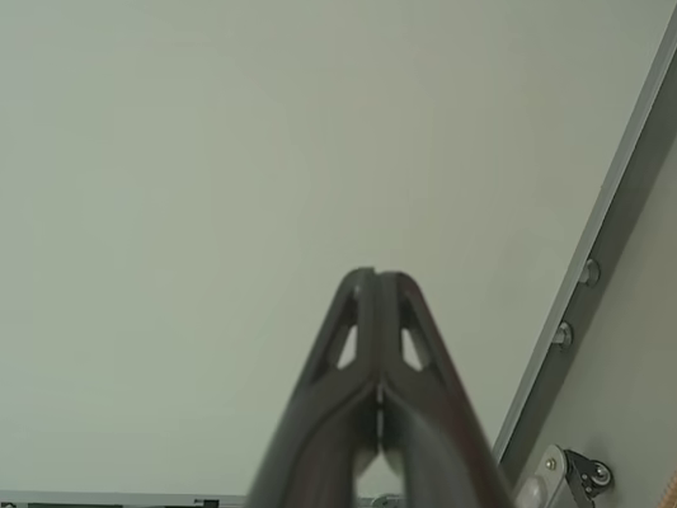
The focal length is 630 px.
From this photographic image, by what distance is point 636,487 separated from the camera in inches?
27.90

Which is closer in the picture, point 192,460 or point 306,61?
point 306,61

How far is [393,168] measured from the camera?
667 millimetres

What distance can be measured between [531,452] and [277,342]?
452mm

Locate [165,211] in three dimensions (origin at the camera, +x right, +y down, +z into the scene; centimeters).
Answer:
(-18.3, -4.5, 66.7)

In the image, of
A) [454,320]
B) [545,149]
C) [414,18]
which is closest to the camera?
[414,18]

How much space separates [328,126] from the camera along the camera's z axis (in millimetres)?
637

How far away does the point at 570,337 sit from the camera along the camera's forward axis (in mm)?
865

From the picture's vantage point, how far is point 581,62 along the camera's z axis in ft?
2.05

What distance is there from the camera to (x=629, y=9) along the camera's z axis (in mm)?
599

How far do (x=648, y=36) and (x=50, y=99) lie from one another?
1.952ft

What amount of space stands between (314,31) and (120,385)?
0.49 meters

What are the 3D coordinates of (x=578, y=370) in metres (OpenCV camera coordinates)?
(0.331, 0.161, 0.851)

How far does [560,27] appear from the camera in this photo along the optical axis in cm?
60.4

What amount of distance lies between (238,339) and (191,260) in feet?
0.41

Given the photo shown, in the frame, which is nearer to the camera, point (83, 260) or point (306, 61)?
point (306, 61)

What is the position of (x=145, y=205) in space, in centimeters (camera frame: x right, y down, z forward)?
(-20.3, -5.1, 66.1)

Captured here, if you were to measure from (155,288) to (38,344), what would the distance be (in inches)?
6.11

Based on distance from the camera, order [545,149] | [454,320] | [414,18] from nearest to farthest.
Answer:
[414,18], [545,149], [454,320]

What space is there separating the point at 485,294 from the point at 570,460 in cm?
22.3

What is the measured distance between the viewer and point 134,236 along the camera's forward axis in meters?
0.68

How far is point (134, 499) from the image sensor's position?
881 mm
